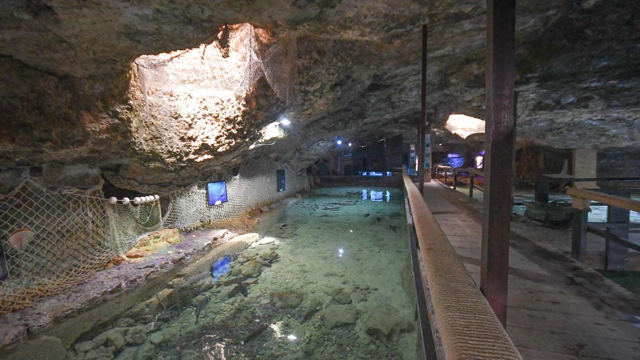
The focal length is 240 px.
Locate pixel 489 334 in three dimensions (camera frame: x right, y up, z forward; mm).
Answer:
(668, -608, 925)

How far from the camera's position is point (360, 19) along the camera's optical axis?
3900 millimetres

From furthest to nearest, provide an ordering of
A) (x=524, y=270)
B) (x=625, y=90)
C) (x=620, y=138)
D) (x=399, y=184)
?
1. (x=399, y=184)
2. (x=620, y=138)
3. (x=625, y=90)
4. (x=524, y=270)

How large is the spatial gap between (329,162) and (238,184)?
1096 centimetres

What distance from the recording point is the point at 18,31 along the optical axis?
2.58 meters

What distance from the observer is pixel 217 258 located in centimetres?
557

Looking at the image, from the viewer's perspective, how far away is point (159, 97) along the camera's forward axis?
4.55 metres

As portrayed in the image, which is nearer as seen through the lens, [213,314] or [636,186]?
[213,314]

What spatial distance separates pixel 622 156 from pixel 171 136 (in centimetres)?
1839

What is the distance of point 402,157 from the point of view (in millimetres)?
18641

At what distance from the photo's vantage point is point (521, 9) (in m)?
4.07

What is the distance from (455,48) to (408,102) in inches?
156

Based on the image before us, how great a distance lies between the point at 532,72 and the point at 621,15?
5.41 feet

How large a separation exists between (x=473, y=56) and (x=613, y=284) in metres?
5.71

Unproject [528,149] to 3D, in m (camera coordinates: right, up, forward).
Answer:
(11.32, 1.68, 12.80)

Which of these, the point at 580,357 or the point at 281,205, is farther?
the point at 281,205

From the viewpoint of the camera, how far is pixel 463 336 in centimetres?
93

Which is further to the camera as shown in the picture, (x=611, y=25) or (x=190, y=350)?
(x=611, y=25)

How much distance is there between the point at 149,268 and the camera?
4.69 metres

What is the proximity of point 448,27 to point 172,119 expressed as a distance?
19.0ft

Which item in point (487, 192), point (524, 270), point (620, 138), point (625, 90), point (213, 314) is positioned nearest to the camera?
point (487, 192)

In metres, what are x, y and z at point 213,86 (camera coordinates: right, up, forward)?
(-2.28, 2.00, 5.05)

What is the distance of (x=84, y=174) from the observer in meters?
4.66
